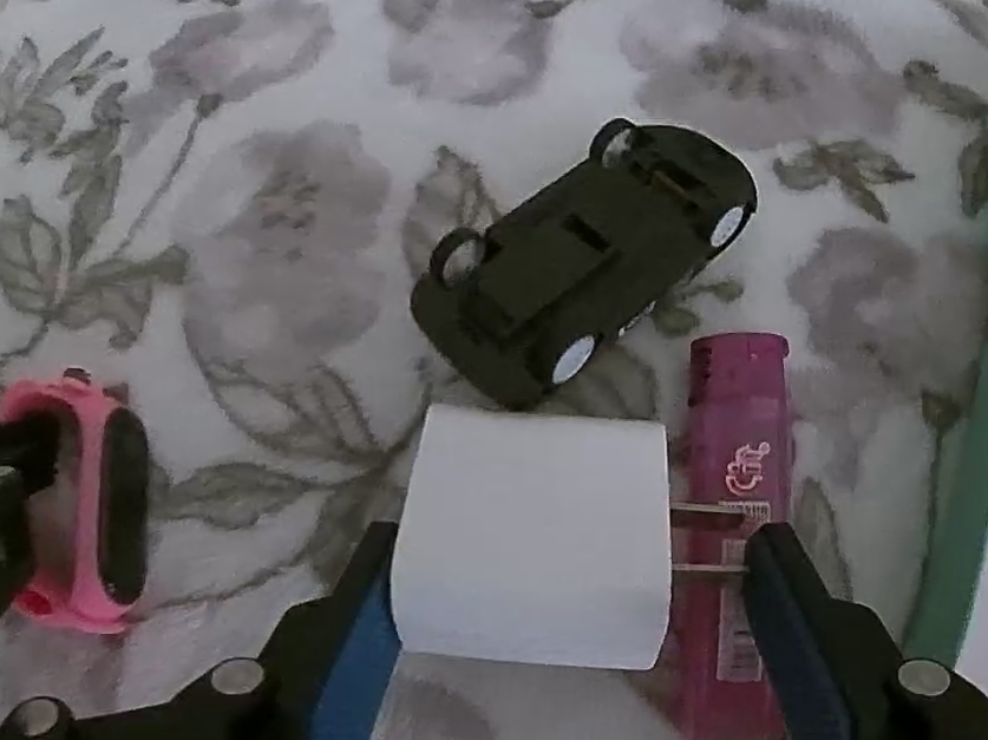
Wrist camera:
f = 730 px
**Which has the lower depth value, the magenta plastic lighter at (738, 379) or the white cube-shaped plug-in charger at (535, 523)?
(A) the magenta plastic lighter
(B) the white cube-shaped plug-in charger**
(B) the white cube-shaped plug-in charger

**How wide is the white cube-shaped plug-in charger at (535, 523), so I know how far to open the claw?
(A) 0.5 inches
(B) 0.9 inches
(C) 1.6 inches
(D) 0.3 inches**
(C) 1.6 inches

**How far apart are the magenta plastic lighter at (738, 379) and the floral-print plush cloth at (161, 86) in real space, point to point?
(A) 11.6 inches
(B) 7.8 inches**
(B) 7.8 inches

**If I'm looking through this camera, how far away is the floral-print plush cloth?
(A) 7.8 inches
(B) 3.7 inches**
(A) 7.8 inches

